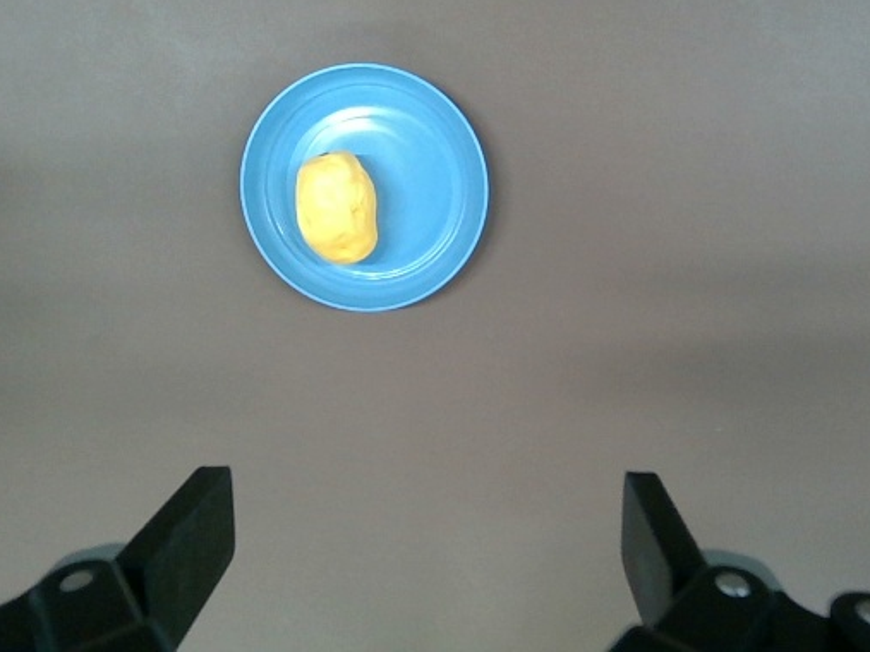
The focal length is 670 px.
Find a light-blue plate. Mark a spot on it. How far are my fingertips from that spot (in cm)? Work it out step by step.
Where the fingertips would meet: pixel (434, 484), depth ~ 16.4 cm
Light-blue plate: pixel (376, 112), depth ~ 53.7 cm
Ahead = object depth - fingertip depth = 53.7 - 16.4 = 37.3 cm
Right of the fingertips ~ -7.1 cm
Down from the fingertips ~ -16.5 cm
Total distance = sqrt(ahead**2 + right**2 + down**2) = sqrt(37.3**2 + (-7.1)**2 + (-16.5)**2) = 41.4 cm
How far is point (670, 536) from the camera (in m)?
0.119
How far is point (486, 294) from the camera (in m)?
0.565
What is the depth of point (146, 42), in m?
0.539
